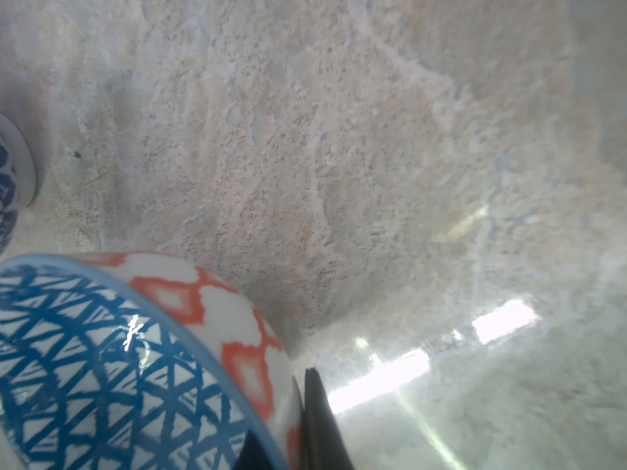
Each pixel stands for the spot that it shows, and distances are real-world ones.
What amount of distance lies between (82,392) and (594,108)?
0.638 ft

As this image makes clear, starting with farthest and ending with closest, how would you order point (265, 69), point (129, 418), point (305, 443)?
point (129, 418), point (265, 69), point (305, 443)

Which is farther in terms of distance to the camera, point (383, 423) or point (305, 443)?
point (383, 423)

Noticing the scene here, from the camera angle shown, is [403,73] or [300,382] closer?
[403,73]

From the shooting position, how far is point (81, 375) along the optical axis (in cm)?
10.3

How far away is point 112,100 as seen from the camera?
105mm

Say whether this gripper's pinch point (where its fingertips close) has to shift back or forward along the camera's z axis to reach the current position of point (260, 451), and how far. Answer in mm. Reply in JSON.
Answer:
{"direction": "back", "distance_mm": 35}

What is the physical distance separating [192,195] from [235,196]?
0.068 feet

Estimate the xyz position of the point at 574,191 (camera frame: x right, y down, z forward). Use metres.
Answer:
(0.071, -0.011, 0.079)

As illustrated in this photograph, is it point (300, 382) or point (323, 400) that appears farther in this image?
point (300, 382)

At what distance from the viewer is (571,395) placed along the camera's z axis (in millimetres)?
94

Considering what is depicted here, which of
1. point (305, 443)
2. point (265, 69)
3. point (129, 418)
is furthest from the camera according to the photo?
point (129, 418)

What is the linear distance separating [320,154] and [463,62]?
4.6 cm

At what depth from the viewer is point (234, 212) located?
105 millimetres

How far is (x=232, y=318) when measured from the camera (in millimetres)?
62

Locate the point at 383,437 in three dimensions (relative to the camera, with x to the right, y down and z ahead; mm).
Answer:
(30, 82, 117)

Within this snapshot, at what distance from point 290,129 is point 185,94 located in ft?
0.143

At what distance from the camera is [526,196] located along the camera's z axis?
82 millimetres

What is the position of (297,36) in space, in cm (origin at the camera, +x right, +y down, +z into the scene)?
(-0.6, -5.9, 8.4)

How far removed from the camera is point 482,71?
0.251ft

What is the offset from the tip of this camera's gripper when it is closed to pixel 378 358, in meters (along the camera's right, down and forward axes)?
(0.034, -0.005, 0.014)

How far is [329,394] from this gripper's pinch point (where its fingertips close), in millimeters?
33

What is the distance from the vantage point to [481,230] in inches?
3.42

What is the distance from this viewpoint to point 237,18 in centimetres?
8.6

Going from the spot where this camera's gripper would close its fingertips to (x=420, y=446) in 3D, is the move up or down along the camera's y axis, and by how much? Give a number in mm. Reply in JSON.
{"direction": "down", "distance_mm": 32}

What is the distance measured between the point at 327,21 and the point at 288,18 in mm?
13

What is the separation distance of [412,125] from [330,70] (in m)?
0.030
